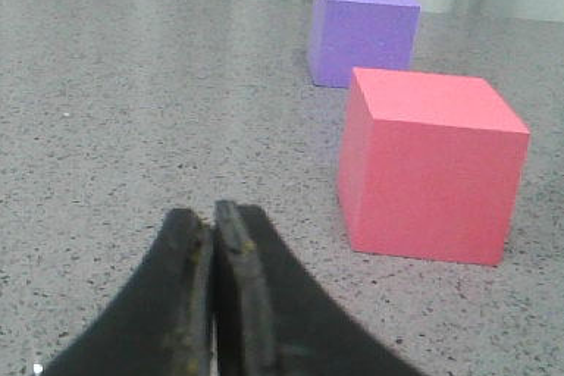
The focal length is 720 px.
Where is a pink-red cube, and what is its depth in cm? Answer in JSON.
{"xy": [431, 163], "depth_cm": 28.0}
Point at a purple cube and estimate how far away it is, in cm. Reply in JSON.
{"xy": [364, 34], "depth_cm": 47.1}
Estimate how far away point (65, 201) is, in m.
0.316
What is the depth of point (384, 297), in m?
0.269
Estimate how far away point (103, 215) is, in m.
0.308
